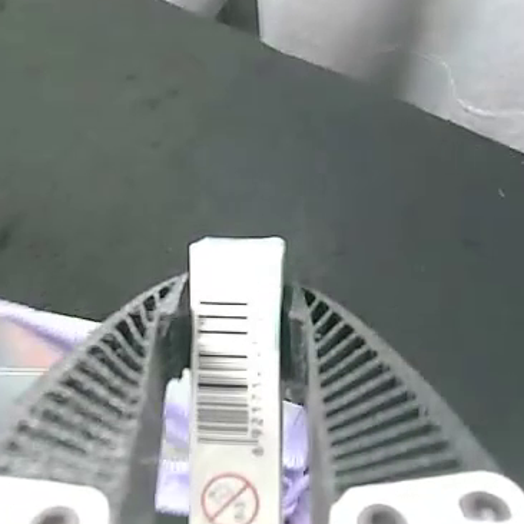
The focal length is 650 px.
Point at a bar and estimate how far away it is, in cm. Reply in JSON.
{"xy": [239, 347], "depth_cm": 12.4}
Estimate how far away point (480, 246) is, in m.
0.416
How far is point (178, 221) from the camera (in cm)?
43.2
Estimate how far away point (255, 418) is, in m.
0.123
